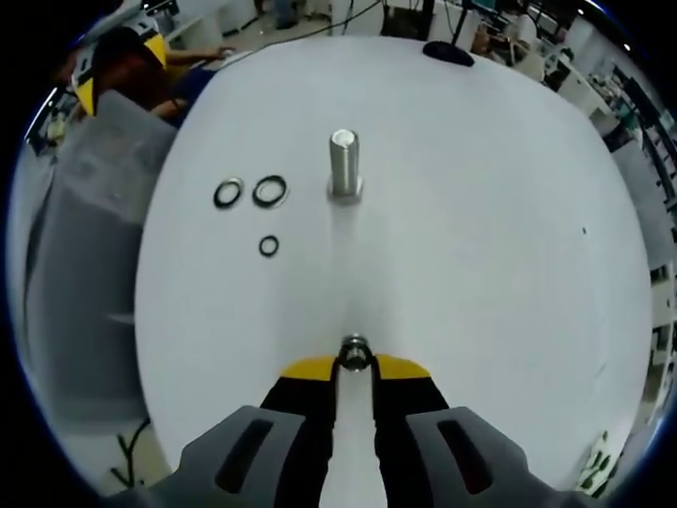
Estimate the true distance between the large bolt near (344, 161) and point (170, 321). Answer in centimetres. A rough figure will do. 21 centimetres
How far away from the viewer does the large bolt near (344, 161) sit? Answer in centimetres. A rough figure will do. 14 centimetres
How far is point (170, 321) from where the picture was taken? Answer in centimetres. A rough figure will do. 16 centimetres
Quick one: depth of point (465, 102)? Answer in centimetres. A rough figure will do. 23 centimetres
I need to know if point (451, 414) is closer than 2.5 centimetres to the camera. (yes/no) no
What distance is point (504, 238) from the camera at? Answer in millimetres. 179 millimetres
